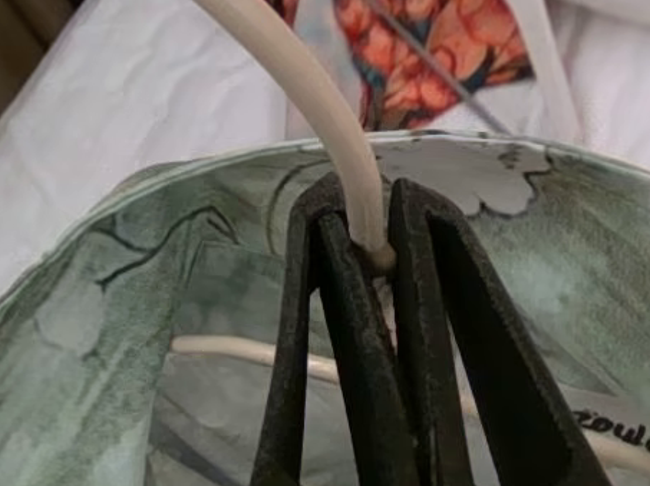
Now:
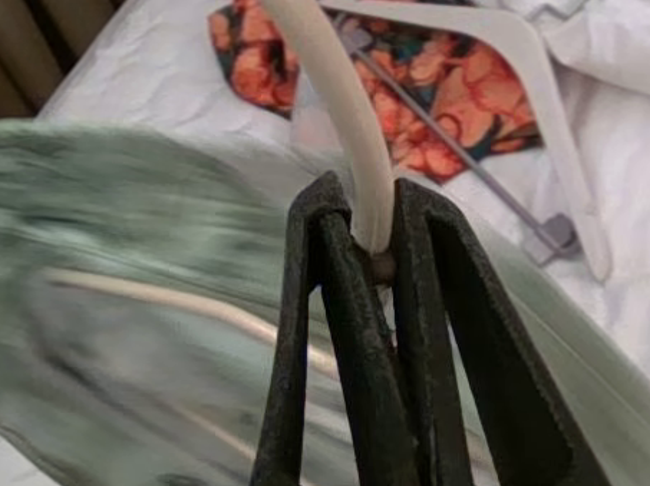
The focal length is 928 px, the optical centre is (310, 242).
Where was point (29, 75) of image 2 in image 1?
[34, 3]
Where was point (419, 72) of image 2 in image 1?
[414, 6]
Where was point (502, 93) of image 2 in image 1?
[496, 26]
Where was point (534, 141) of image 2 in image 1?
[526, 72]
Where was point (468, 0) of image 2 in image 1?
out of view
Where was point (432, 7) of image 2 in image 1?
out of view
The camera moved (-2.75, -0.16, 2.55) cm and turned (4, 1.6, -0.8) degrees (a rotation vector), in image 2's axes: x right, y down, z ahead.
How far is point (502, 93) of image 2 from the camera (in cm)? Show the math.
Same point in image 1: (496, 26)
Lens distortion: small
Without the rotation = (496, 26) rotated by (-4, -1.6, 0.8) degrees = (469, 97)
Shift in x = 469 - 502 = -33 px
Pixels from centre = 469 - 310 = 159 px
Depth = (focal length * move right - pixels from centre * move ahead) / shift = (928 * (-2.75) - 159 * 2.55) / (-33) = (-2552 - 405.45) / (-33) = -2957.45 / (-33) = 89.6 cm
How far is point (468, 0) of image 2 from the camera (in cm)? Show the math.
Same point in image 1: out of view, so can't triangulate
Depth by eye ~ 95.3 cm
